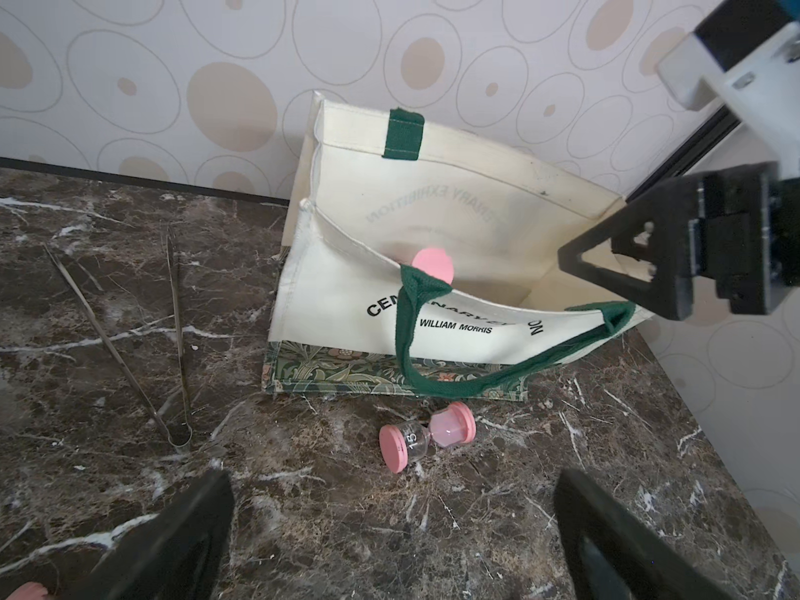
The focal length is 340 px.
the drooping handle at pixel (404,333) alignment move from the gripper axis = 8 millimetres right and 33 millimetres down
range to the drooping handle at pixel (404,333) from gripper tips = 132 millimetres
